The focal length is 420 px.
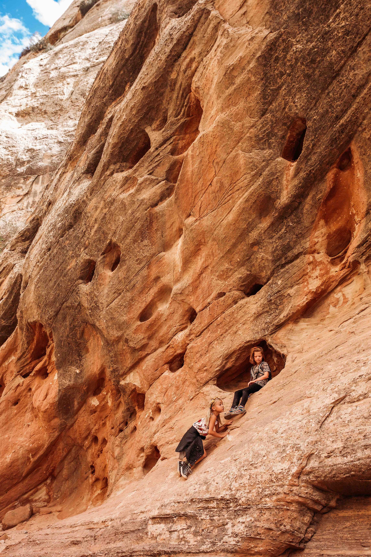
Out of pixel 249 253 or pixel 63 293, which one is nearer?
pixel 249 253

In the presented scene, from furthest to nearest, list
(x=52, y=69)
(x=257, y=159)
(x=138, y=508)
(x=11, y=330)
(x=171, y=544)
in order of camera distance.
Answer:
(x=52, y=69) > (x=11, y=330) > (x=257, y=159) > (x=138, y=508) > (x=171, y=544)

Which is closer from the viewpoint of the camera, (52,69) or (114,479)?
(114,479)

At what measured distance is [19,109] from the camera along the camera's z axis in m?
21.0

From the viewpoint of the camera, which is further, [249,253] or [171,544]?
[249,253]

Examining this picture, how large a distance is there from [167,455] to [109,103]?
361 inches

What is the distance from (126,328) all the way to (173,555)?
16.5 ft

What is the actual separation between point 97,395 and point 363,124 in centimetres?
823

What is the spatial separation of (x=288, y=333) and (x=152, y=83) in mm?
6323

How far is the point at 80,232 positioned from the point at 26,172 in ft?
33.3

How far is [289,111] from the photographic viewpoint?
714 centimetres

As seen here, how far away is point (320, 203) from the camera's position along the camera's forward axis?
6.92 m

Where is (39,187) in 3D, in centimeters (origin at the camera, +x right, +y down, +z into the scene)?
(-652, -408, 1880)

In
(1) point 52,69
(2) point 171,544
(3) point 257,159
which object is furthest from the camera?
(1) point 52,69

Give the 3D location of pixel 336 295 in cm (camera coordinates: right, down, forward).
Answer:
(234, 26, 651)

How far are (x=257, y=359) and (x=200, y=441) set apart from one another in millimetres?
1557

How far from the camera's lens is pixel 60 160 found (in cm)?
1897

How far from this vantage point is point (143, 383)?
8.92 meters

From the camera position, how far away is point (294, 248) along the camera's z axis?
7086mm

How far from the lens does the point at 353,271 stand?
6.35m

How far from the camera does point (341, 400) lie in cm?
447

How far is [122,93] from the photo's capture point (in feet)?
37.6

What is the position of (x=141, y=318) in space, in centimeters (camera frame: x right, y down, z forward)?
(-96, 88, 930)
